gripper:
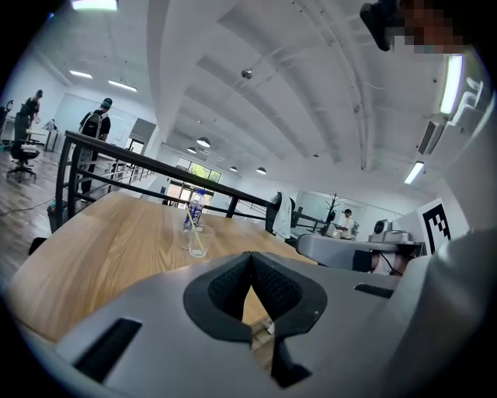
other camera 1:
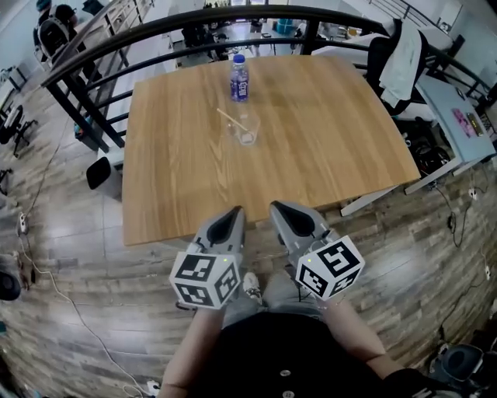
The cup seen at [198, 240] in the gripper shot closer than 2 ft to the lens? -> yep
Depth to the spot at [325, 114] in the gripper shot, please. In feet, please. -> 8.1 ft
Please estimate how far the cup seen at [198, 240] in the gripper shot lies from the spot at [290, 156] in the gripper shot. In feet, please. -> 20.0 ft
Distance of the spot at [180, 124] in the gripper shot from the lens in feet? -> 15.0 ft
